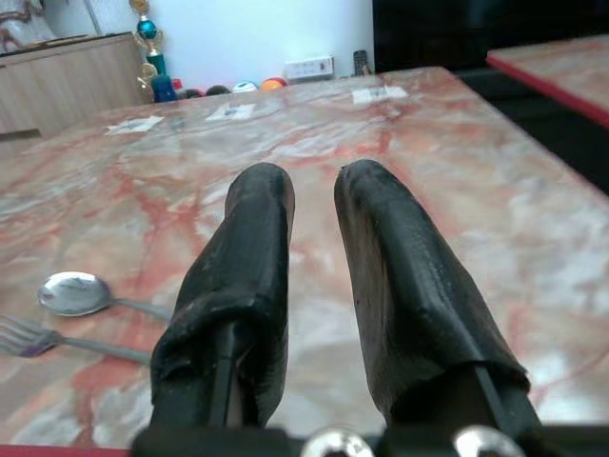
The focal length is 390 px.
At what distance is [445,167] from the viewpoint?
43.9 centimetres

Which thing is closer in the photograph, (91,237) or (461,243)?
(461,243)

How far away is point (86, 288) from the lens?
29.4 centimetres

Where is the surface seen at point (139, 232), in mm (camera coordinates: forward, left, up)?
(402, 171, -9)

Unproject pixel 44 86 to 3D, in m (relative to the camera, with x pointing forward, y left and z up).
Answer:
(1.017, 0.686, 0.365)

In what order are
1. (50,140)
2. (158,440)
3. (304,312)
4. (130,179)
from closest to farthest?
(158,440) → (304,312) → (130,179) → (50,140)

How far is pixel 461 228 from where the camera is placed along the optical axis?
32.8 centimetres

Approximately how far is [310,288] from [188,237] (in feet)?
0.50

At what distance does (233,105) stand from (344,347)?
0.75 m

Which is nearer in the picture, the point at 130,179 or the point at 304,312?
the point at 304,312

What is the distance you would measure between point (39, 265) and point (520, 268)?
42.5 cm

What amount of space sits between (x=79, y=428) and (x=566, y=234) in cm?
35.9

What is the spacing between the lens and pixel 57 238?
0.42 metres

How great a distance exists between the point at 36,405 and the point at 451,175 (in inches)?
15.98

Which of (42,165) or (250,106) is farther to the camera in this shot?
(250,106)

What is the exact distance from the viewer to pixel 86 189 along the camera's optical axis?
1.762ft

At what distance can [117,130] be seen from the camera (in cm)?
81.9

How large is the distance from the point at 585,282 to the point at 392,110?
475 millimetres

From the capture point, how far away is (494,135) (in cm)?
50.1

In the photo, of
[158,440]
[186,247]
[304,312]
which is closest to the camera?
[158,440]

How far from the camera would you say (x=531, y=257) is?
0.930 ft

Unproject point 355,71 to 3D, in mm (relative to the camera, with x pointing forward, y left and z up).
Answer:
(1414, -193, 560)

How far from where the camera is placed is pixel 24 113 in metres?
0.97
